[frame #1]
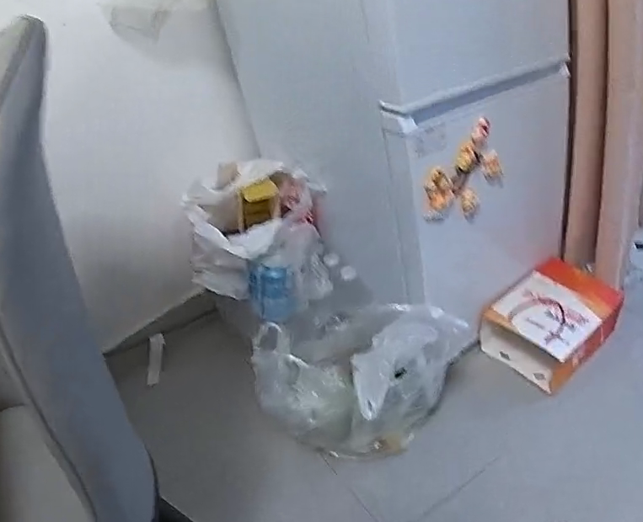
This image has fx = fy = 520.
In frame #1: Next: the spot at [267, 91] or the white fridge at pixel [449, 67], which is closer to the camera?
The white fridge at pixel [449, 67]
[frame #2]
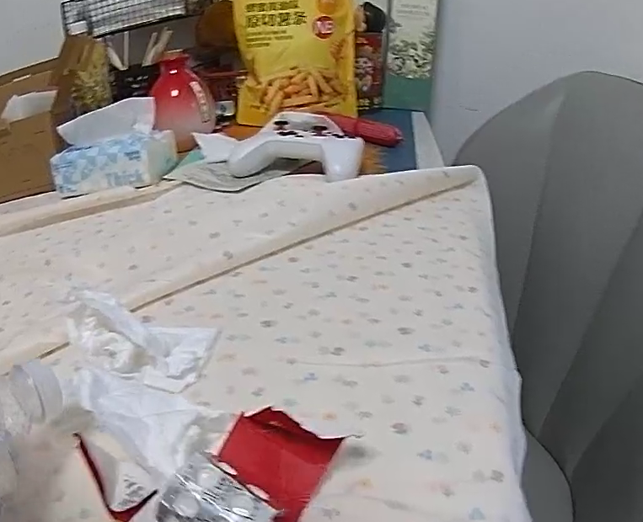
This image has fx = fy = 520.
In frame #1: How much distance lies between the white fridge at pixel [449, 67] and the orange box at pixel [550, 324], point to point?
558 millimetres
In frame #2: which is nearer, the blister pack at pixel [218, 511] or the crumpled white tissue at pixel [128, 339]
The blister pack
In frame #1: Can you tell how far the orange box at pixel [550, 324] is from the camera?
982 millimetres
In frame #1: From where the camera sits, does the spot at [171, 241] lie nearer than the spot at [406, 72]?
No
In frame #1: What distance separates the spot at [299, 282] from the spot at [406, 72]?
448 millimetres
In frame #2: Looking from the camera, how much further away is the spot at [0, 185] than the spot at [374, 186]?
144 millimetres
